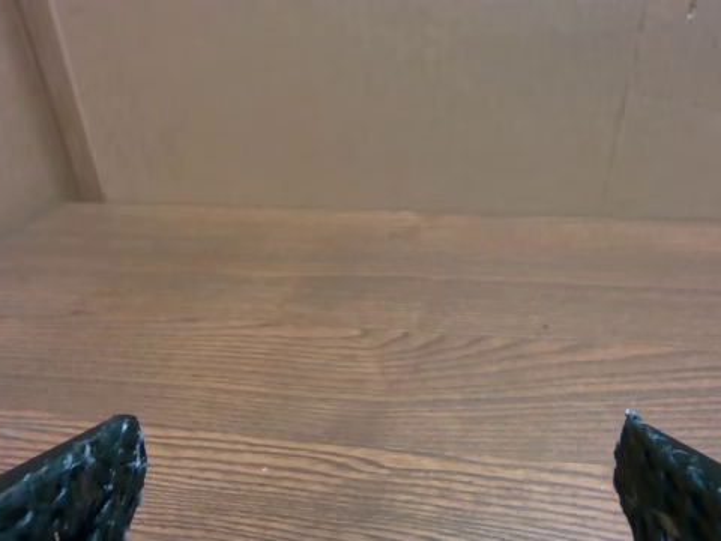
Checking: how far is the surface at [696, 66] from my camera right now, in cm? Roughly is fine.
About 49 cm

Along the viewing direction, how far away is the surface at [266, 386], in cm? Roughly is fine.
About 36 cm

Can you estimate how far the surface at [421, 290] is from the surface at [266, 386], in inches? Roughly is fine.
About 7 in

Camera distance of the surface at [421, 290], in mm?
About 459 mm

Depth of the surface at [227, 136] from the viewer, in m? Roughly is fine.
About 0.63 m

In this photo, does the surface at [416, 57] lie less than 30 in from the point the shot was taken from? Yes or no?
Yes

